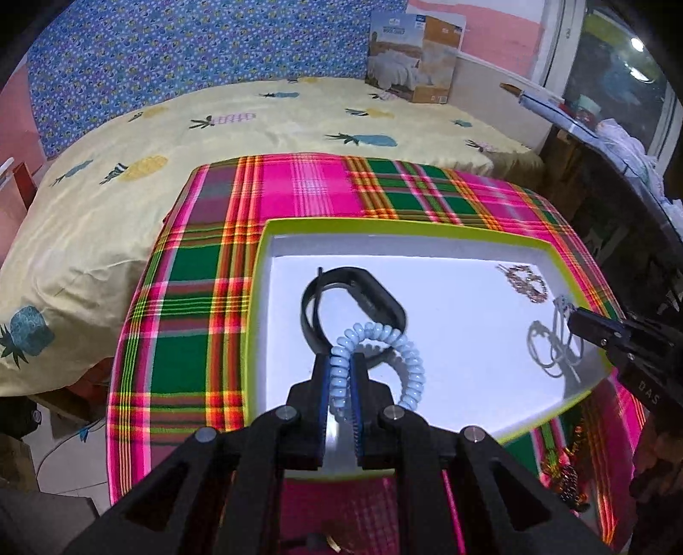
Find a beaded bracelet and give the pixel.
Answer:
(523, 282)

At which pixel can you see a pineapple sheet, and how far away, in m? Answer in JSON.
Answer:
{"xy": [256, 120], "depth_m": 0.592}

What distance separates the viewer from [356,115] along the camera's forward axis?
68.8 cm

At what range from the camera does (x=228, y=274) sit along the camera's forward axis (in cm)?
17.3

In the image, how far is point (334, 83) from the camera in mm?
1009

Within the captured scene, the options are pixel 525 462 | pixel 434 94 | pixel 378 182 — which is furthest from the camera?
pixel 434 94

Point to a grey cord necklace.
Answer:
(550, 350)

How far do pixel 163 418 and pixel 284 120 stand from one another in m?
0.728

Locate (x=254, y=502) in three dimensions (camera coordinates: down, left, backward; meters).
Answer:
(0.044, 0.017, -0.040)

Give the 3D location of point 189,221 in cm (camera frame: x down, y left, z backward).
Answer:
(-6.3, 13.2, -20.1)

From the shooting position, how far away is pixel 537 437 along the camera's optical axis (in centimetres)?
12.4

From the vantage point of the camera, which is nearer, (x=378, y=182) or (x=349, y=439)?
(x=349, y=439)

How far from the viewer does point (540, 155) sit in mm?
830

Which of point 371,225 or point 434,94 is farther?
point 434,94

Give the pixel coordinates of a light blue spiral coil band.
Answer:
[405, 352]

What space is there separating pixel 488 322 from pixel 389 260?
9.2cm

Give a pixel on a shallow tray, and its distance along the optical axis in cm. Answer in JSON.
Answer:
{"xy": [384, 223], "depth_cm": 18.1}

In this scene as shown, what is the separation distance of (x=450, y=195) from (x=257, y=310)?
0.267 metres

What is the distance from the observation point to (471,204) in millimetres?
281

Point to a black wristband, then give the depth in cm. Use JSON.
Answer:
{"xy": [362, 295], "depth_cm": 17.6}

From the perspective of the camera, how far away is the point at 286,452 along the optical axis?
61mm

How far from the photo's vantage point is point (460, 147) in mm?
647

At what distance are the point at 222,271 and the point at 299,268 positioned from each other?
0.056 m
